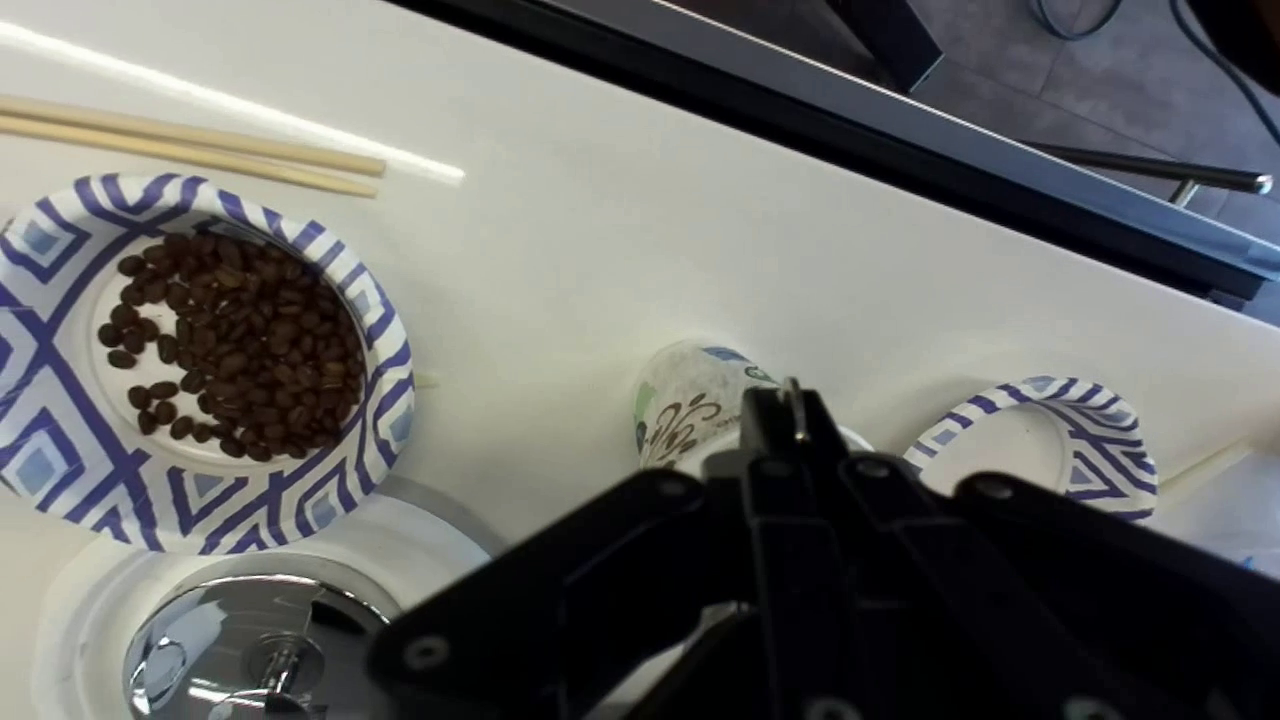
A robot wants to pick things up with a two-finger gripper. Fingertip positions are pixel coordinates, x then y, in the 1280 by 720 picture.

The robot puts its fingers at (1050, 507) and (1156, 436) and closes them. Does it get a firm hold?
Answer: No

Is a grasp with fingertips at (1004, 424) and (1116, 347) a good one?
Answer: Yes

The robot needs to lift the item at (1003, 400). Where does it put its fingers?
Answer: [[1019, 423], [1062, 342]]

